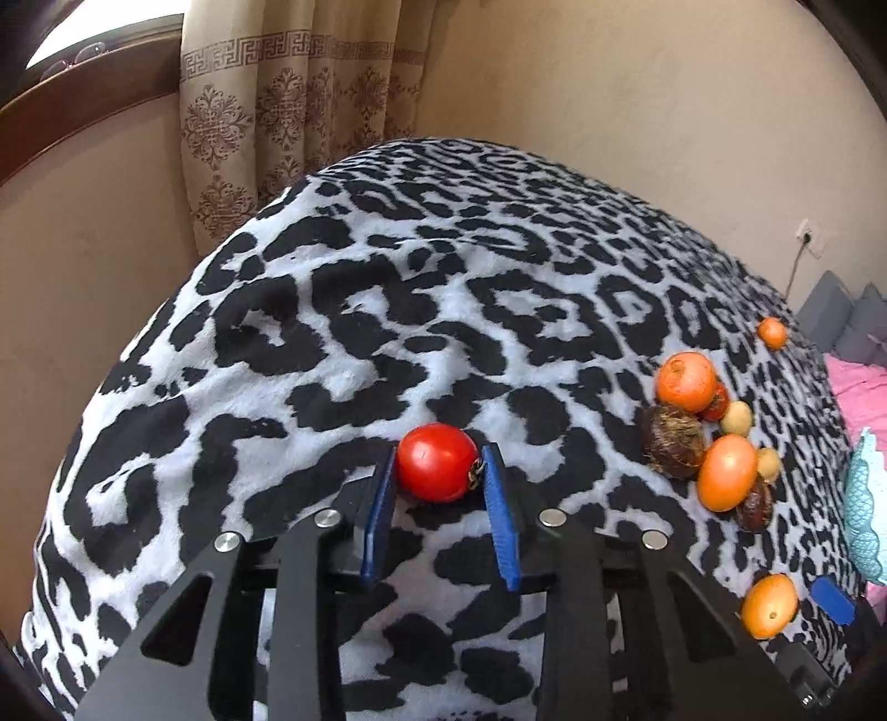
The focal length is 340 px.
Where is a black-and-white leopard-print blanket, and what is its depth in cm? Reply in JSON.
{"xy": [491, 291], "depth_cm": 19.8}
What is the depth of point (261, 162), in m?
0.444
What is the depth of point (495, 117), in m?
0.885
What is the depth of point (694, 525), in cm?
12.5
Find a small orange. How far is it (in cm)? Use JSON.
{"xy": [688, 379], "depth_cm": 15.2}
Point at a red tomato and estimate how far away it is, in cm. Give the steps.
Location: (436, 456)
Edge pixels: (395, 453), (472, 470)
Apparent size = √((472 − 395)² + (470 − 453)²) = 79 px
Actual size ≈ 2.6 cm
Distance from the camera = focal length × actual size ÷ apparent size = 340 × 2.6 ÷ 79 = 11.2 cm
